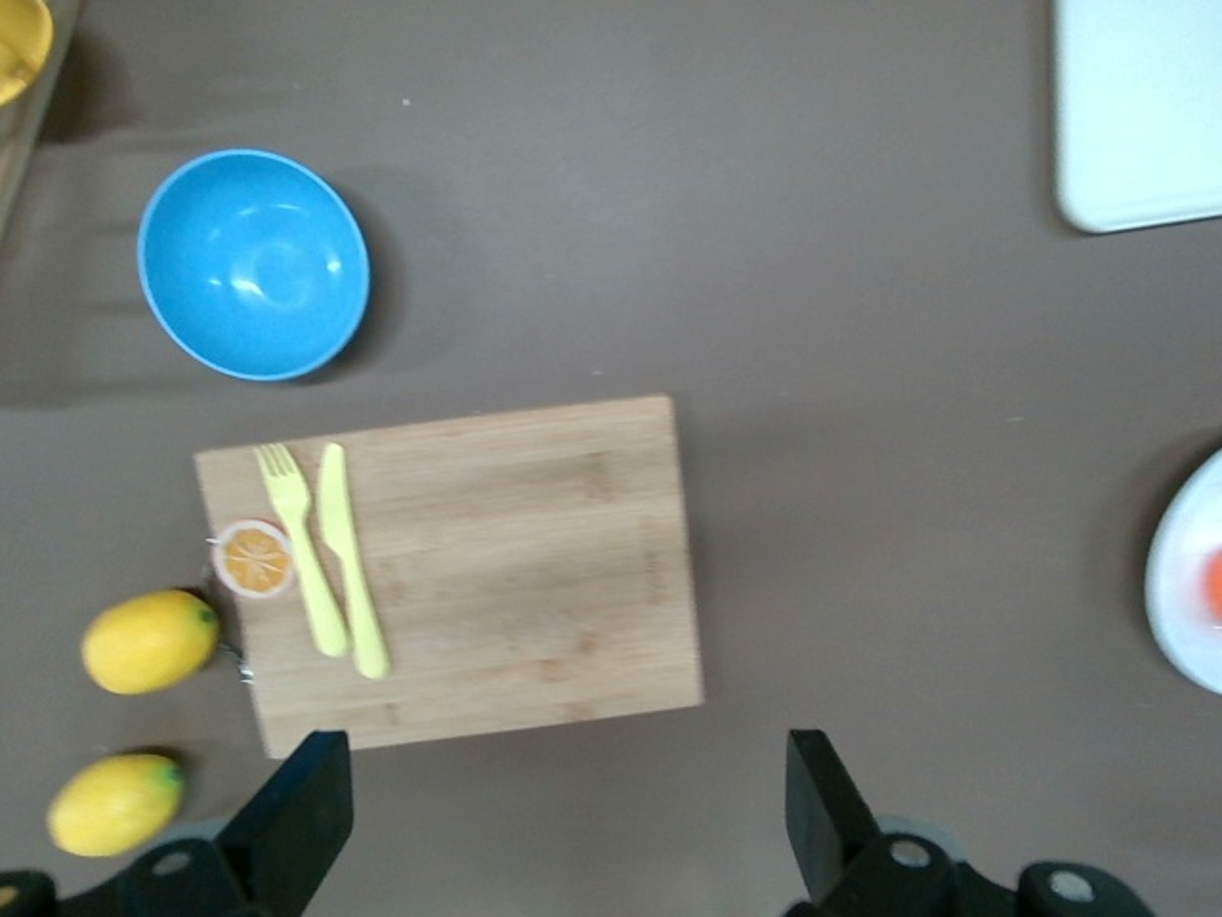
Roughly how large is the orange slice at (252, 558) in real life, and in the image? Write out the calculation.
Actual span ≈ 5.5 cm
Edges: (212, 558), (291, 558)
Span in pixels = 291 − 212 = 79 px
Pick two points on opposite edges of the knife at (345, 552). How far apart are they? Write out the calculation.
Actual span ≈ 16.8 cm
Edges: (324, 451), (372, 677)
Span in pixels = √((372 − 324)² + (677 − 451)²) = 231 px
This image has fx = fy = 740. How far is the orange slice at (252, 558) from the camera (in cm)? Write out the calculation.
Depth = focal length × actual span / span in pixels = 740 × 5.5 / 79 = 51.5 cm
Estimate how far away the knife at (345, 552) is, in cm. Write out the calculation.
Depth = focal length × actual span / span in pixels = 740 × 16.8 / 231 = 53.8 cm
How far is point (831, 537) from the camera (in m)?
0.552
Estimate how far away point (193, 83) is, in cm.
46.9
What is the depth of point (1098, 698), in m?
0.593
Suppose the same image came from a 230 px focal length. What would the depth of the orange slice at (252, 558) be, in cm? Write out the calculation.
Depth = focal length × actual span / span in pixels = 230 × 5.5 / 79 = 16.0 cm
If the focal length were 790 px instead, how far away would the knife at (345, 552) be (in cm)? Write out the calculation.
Depth = focal length × actual span / span in pixels = 790 × 16.8 / 231 = 57.5 cm
